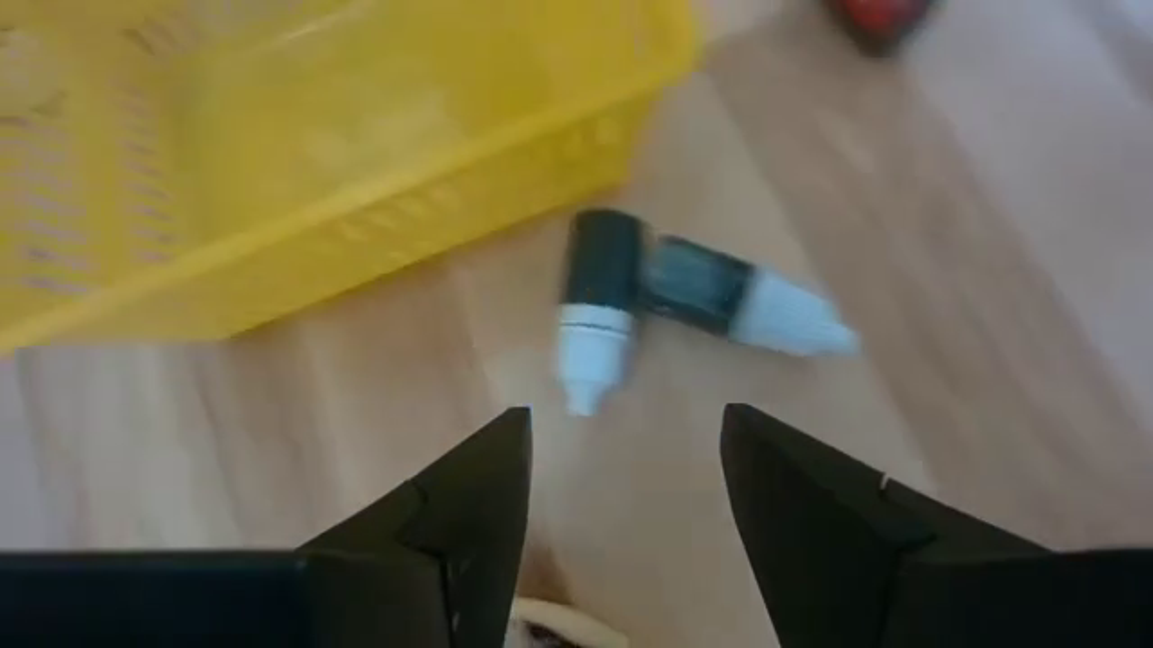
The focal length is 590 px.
1. Pretend the robot grabs the small white bottle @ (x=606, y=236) and brings it to the yellow basket @ (x=262, y=146). Does the gripper carry it left or right in the frame?
left
2. is the small white bottle more than 30 mm across
(yes/no)
no
